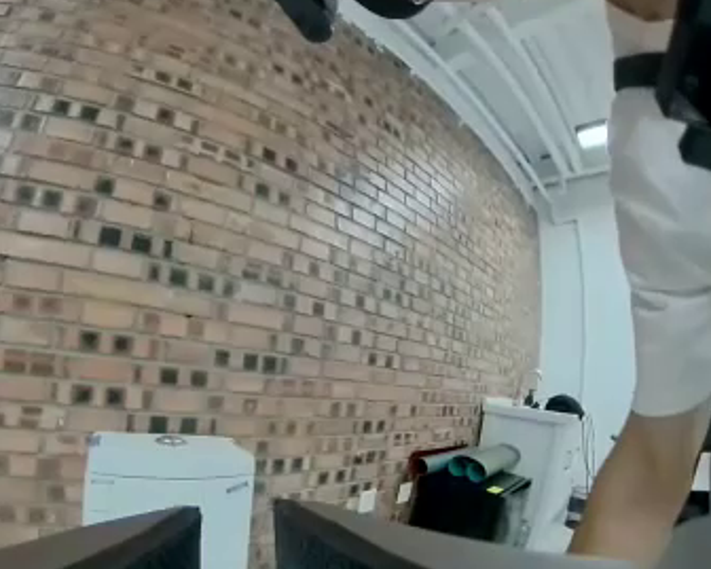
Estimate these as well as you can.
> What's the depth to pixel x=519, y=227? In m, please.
2.625
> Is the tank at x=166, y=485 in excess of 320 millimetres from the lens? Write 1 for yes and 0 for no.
1
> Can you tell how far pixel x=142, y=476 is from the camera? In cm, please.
40.3
